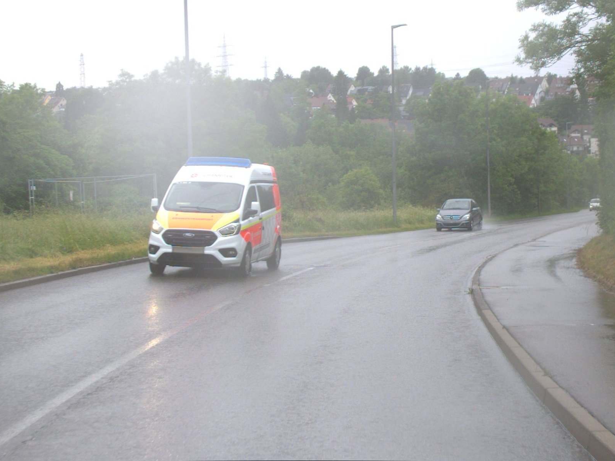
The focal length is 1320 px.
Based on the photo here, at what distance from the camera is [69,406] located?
9761 millimetres

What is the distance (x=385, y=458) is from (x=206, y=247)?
17922 mm

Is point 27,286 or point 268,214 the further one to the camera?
point 268,214

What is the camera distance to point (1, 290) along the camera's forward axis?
1995cm

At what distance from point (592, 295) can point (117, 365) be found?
38.2ft

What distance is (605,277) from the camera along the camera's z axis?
2617 centimetres

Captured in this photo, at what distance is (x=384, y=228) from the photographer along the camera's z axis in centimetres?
6123

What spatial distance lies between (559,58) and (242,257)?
15066 mm

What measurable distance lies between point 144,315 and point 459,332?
167 inches

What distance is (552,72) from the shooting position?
123 ft

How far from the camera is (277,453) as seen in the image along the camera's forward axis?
26.9 feet

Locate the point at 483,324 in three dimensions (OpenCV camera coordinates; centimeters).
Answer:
(229, 121, 1716)

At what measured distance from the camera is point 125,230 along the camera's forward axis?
32480 mm

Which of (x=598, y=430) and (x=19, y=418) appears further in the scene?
(x=19, y=418)

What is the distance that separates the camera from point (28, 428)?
889 cm

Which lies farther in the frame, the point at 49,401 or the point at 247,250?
the point at 247,250

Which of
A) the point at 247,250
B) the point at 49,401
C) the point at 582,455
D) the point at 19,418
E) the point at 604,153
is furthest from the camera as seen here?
the point at 604,153

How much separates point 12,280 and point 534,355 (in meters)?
10.8

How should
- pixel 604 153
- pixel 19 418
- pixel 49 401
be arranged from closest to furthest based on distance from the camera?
pixel 19 418 < pixel 49 401 < pixel 604 153

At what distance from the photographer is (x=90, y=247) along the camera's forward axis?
29265mm

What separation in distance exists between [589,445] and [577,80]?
30.5m

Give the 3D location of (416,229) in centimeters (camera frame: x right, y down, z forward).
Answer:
(534, -6, 6455)

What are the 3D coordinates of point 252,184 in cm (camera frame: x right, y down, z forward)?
(-114, -95, 2735)
